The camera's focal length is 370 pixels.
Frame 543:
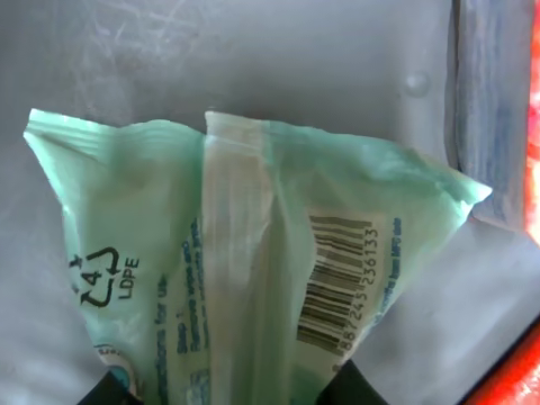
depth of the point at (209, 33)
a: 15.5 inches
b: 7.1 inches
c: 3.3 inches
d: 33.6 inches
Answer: c
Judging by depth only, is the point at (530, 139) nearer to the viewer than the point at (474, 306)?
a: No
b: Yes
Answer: b
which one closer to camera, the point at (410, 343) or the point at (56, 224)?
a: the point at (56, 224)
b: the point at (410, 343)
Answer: a
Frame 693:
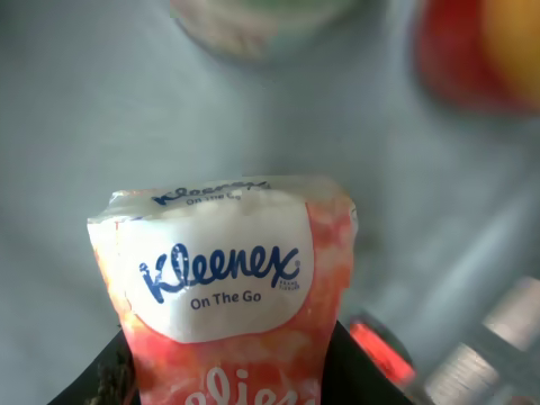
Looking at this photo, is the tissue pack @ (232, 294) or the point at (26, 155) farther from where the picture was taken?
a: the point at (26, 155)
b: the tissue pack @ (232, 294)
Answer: a
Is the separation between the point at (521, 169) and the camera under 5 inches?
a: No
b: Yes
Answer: a
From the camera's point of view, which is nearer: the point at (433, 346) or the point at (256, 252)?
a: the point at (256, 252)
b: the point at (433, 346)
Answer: a
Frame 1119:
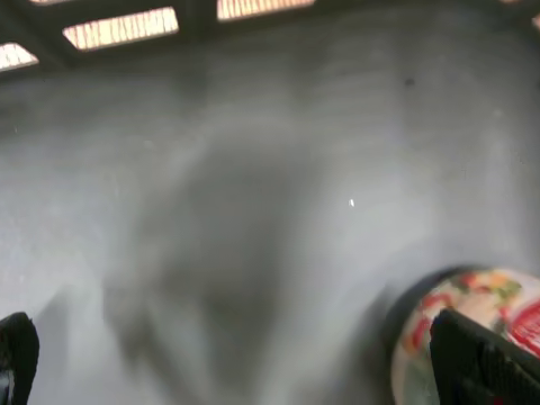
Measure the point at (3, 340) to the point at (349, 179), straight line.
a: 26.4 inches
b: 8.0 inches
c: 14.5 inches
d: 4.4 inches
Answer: d
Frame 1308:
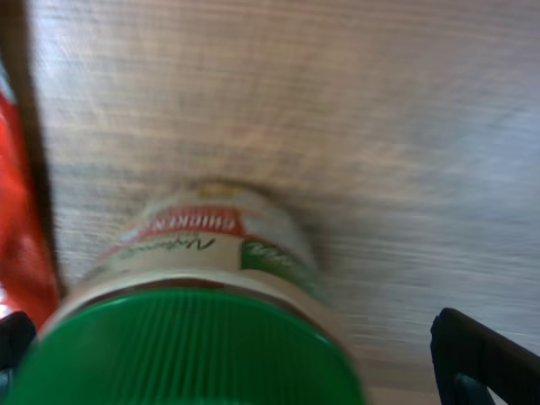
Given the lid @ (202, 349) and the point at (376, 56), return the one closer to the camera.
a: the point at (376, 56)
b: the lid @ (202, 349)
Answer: b
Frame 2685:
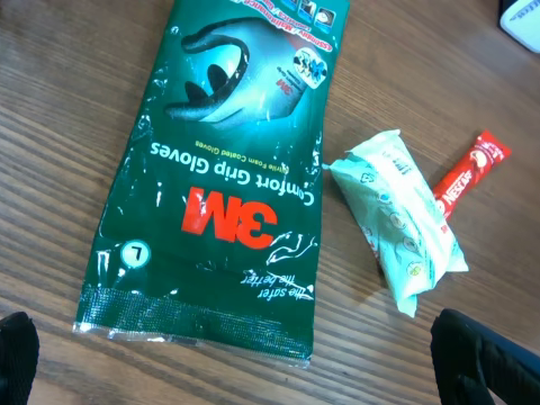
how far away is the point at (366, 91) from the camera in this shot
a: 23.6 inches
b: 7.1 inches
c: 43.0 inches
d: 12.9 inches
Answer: d
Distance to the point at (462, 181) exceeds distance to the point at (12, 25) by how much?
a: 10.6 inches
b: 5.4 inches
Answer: b
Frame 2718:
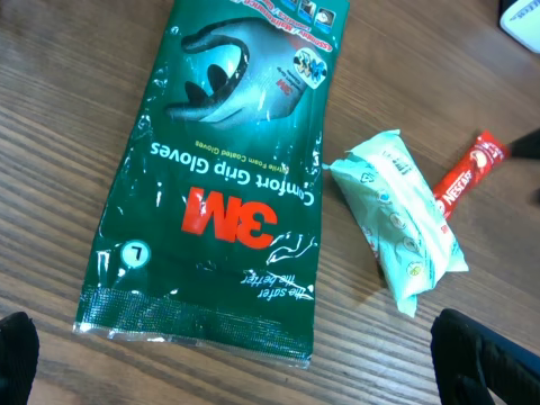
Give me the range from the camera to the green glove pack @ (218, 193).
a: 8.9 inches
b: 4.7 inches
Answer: a
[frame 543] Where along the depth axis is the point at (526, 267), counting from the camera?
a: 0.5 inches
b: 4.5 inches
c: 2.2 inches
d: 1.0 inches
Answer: b
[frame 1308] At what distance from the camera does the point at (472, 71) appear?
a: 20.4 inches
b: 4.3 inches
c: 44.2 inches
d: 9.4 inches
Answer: b
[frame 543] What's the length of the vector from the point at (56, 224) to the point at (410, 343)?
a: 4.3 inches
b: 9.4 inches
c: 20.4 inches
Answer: a
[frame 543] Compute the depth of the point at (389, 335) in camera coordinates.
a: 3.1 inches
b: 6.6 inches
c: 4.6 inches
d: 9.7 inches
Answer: c
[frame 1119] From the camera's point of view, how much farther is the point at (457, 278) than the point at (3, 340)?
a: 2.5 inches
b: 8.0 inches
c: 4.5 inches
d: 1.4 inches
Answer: a
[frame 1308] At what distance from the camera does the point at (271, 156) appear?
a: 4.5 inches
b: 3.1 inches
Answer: a
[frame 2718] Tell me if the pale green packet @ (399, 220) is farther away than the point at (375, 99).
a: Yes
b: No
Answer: b
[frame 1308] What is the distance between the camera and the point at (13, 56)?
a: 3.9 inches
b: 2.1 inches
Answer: a
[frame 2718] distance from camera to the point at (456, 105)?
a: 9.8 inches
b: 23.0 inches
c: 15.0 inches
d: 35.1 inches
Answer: c
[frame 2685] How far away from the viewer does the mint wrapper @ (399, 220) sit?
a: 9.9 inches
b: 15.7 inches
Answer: a
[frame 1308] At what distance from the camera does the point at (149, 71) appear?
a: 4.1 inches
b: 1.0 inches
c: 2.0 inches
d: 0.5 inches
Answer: a
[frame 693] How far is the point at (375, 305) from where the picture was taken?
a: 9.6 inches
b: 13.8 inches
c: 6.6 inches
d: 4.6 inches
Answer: c
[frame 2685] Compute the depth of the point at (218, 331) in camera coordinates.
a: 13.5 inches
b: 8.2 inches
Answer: b
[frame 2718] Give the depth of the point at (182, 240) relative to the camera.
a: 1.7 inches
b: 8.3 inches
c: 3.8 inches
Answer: b
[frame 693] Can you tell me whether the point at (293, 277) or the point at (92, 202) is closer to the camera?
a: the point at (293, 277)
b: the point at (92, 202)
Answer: a
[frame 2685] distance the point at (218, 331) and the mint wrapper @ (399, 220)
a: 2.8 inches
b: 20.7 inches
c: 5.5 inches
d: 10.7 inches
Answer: c
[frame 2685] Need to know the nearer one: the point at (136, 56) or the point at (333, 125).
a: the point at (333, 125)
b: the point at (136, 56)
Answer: b
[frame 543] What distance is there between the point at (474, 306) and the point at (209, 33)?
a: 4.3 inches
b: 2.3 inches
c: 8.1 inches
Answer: a
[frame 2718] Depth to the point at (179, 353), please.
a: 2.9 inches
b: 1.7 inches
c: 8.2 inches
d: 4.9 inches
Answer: c
